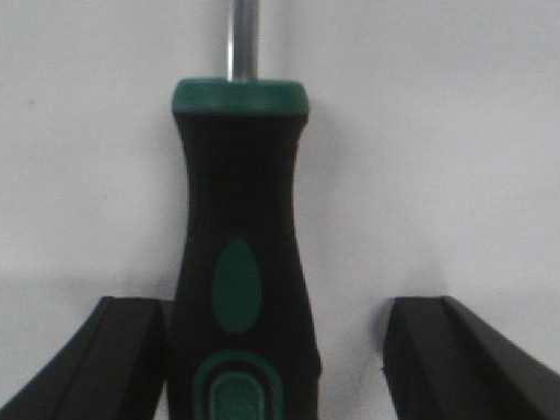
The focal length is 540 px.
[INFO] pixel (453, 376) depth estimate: 9.2 cm
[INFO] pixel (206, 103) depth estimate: 9.4 cm
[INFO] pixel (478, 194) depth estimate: 11.8 cm
